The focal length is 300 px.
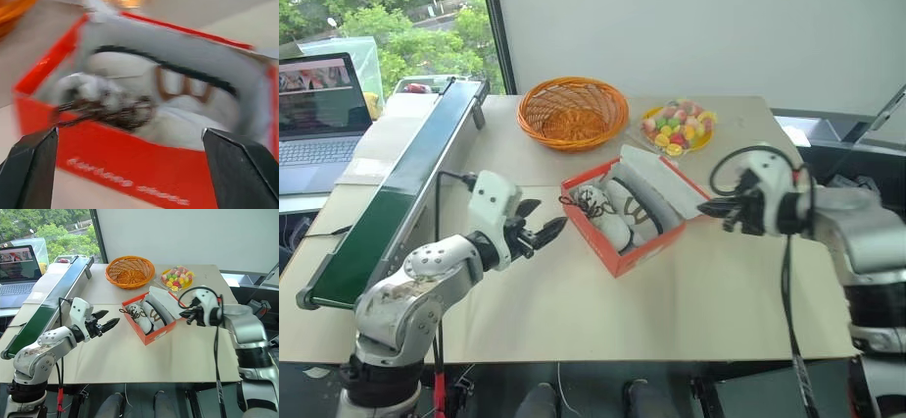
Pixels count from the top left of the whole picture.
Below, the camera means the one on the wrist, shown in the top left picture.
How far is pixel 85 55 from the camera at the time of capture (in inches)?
12.33

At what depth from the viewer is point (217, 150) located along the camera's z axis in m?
0.093

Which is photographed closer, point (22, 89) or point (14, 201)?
point (14, 201)

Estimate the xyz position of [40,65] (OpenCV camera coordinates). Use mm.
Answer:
(-82, -32, 242)

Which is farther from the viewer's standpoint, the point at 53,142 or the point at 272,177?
the point at 53,142

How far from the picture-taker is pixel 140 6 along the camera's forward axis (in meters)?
0.508

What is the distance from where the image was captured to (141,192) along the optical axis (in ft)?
0.767

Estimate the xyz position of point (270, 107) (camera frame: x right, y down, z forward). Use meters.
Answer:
(0.103, 0.003, 0.247)

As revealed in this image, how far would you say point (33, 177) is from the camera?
67 mm

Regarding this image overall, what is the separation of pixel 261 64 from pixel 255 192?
236 millimetres

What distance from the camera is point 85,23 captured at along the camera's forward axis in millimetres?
307

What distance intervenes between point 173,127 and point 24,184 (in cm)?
16.9

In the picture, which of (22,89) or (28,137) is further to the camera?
(22,89)

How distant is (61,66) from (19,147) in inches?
8.22

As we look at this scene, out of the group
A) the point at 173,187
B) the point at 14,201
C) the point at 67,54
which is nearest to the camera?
the point at 14,201

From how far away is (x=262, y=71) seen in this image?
285 mm

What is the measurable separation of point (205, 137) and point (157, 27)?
0.212 metres

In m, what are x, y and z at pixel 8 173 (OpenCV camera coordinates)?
(-0.030, 0.016, 0.065)

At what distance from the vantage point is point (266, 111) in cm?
24.8

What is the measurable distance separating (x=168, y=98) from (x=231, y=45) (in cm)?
8.5

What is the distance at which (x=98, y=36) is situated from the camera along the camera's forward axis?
0.318m

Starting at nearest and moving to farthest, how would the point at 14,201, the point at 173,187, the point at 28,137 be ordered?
the point at 14,201 < the point at 28,137 < the point at 173,187
